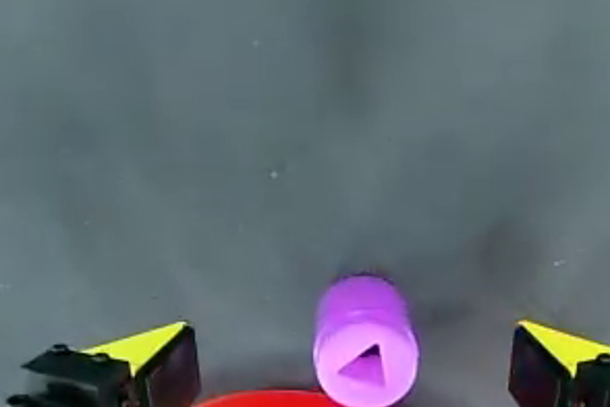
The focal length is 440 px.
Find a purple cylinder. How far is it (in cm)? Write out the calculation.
Location: (364, 351)
Endpoints: (316, 342), (416, 342)
Span in the image = 416 - 316 = 100 px
Real span: about 2.8 cm
Distance = focal length * real span / span in the image = 440 * 2.8 / 100 = 12.3 cm
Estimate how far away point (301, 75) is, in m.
0.170
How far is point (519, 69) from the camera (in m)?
0.174
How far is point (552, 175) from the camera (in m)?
0.173
